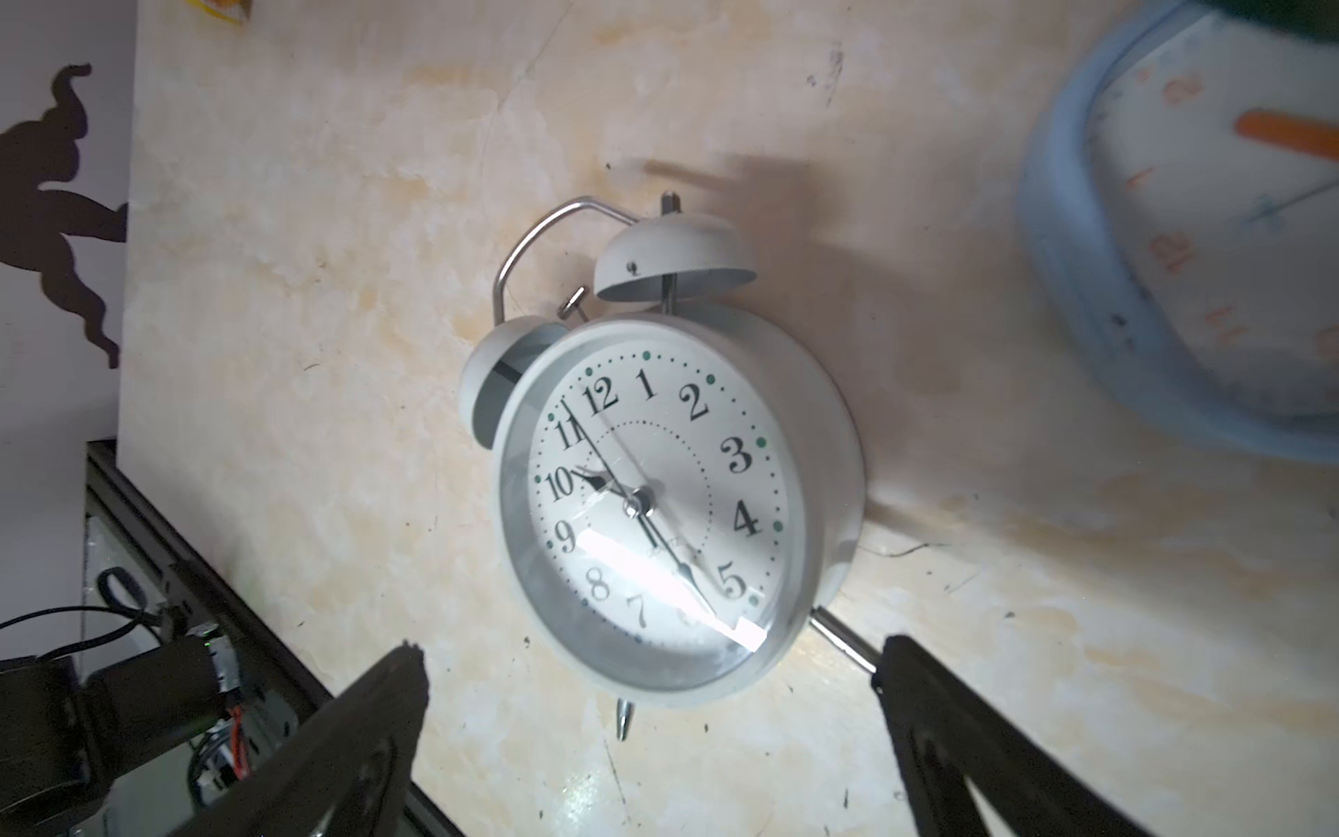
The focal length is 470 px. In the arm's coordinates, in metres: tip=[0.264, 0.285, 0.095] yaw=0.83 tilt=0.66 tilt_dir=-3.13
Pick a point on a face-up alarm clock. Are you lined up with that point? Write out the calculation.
Face-up alarm clock: at (651, 500)
Where the gripper would land if lowered straight down: (716, 605)
Error right in the image ~ -0.020 m
Error up in the image ~ 0.025 m
Image right, in the arm's axes = (cos(yaw), sin(yaw)) = (cos(0.83), sin(0.83)) = (0.675, 0.738)
Image up, in the arm's axes = (-sin(yaw), cos(yaw)) = (-0.738, 0.675)
Move = error right * image right + error up * image up = -0.020 * (0.675, 0.738) + 0.025 * (-0.738, 0.675) = (-0.032, 0.002) m
New position = tip + move = (0.264, 0.285) + (-0.032, 0.002) = (0.232, 0.287) m
Distance to move = sqrt((-0.032)**2 + 0.002**2) = 0.032 m
Lined up (within 0.02 m)? 0.032 >= 0.02, so no
